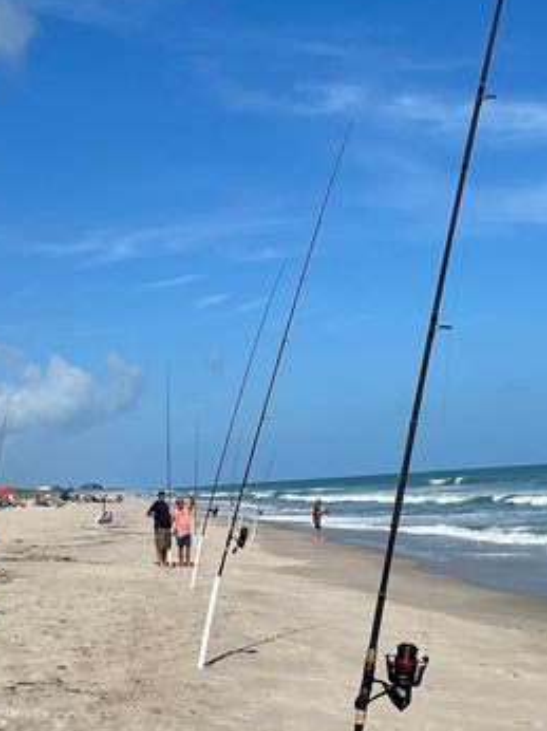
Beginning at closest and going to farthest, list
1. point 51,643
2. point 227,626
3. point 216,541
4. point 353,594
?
point 51,643 < point 227,626 < point 353,594 < point 216,541

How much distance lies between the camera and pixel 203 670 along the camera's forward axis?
10542 millimetres

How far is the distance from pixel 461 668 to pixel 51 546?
18.3 m

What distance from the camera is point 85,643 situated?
11.8 m

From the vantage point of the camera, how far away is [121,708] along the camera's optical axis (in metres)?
8.59

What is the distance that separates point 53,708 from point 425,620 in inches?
381

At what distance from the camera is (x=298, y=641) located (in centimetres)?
1337

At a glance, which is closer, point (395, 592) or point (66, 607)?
point (66, 607)

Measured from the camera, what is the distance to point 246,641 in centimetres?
1279

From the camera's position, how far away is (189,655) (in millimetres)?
11338

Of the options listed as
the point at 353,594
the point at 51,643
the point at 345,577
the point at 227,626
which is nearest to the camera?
the point at 51,643

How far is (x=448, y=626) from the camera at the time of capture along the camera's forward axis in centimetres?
1659

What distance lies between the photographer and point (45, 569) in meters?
20.9

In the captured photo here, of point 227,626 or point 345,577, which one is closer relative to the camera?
point 227,626

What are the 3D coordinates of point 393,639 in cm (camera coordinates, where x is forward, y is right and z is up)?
(1447, 173, -395)

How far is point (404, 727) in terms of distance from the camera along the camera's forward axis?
9.15 m

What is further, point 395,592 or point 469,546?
point 469,546

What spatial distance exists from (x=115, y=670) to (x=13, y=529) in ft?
92.2

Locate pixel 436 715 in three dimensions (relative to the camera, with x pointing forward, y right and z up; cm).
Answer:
(988, 160, -345)

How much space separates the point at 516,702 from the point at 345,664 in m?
2.10

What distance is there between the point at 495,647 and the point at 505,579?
11.2 meters

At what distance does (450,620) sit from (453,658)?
4.33 meters

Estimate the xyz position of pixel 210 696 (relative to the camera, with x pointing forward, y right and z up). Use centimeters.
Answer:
(939, -60, -312)
